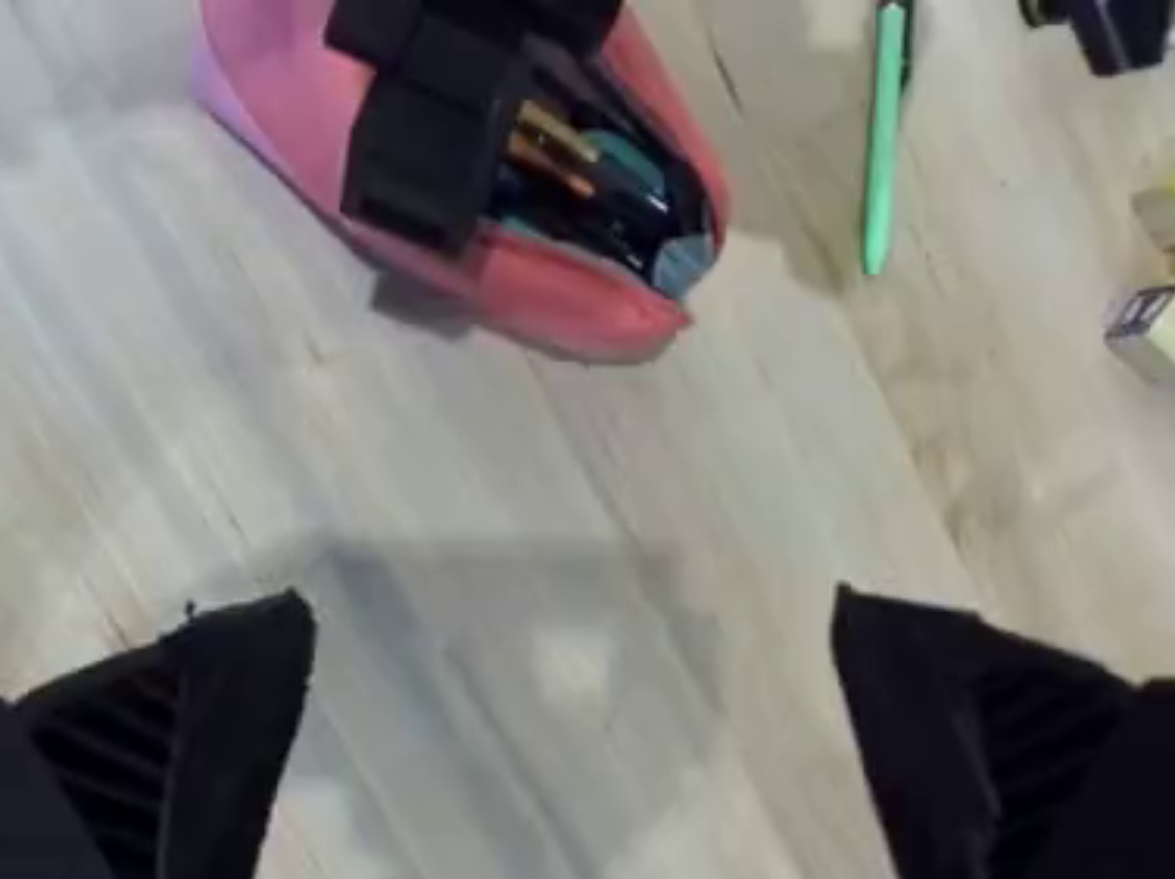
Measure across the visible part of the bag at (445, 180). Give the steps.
Real size ~ 17.0 cm
Endpoints: (288, 180), (724, 180)
Size in pixels = 724 - 288 = 436 px
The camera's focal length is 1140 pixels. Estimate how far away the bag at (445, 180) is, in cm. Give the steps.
Distance from the camera = focal length * real size / size in pixels = 1140 * 17.0 / 436 = 44.4 cm
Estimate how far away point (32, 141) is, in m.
0.441
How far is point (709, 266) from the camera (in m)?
0.445
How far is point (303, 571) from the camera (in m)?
0.474
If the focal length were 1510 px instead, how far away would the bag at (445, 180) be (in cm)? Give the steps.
Distance from the camera = focal length * real size / size in pixels = 1510 * 17.0 / 436 = 58.9 cm
